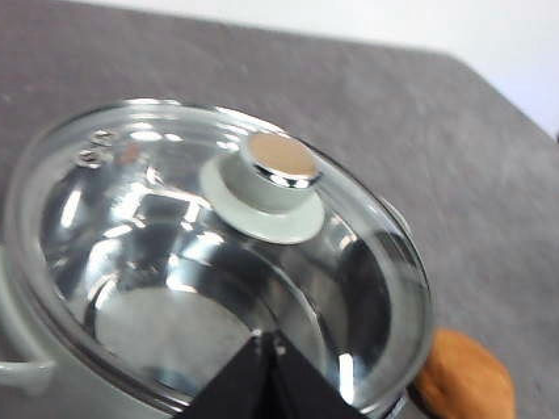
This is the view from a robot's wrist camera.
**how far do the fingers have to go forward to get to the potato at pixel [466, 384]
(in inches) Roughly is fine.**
10 inches.

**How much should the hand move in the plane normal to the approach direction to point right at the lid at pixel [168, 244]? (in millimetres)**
Left by 70 millimetres, down by 85 millimetres.

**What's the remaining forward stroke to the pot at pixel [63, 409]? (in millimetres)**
105 millimetres.

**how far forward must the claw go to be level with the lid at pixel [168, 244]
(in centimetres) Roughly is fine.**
28 centimetres.

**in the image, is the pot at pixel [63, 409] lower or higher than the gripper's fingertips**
Lower.

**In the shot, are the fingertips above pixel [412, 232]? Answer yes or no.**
No.

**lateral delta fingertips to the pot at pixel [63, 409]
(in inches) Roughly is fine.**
Left by 4 inches.

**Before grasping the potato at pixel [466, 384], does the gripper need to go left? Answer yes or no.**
No.

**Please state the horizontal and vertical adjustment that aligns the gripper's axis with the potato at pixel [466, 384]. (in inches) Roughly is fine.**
Right by 6 inches, down by 7 inches.

